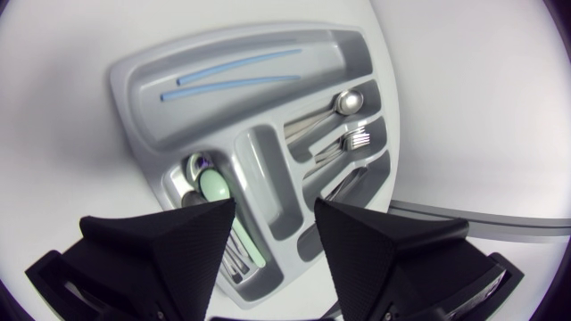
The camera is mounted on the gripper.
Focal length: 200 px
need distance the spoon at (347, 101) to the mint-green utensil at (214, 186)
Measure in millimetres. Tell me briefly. ~240 mm
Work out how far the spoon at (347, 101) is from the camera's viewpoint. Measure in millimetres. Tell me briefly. The camera is 306 mm from the spoon at (347, 101).
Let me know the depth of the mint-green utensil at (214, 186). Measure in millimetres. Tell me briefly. That's 179 mm.
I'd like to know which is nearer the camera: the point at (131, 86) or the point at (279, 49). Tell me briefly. The point at (131, 86) is nearer.
